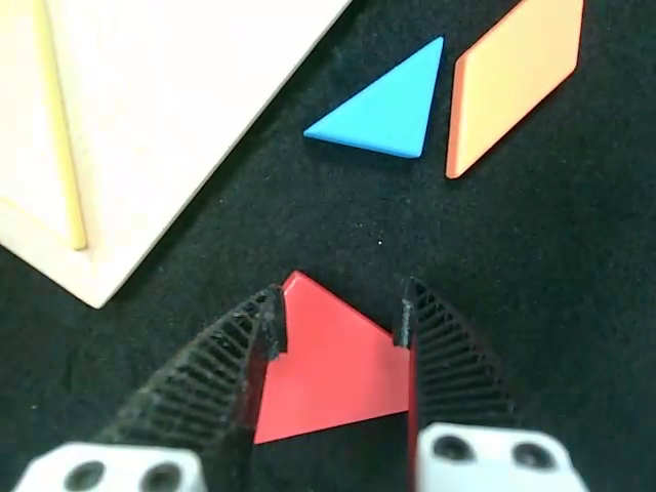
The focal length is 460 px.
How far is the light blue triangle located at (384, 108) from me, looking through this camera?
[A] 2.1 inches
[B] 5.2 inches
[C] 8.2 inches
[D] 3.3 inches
B
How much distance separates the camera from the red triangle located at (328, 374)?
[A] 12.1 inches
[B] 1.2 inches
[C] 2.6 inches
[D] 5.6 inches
D
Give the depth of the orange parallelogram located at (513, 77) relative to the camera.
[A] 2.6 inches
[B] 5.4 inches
B
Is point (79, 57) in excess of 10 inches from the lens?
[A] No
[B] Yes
A
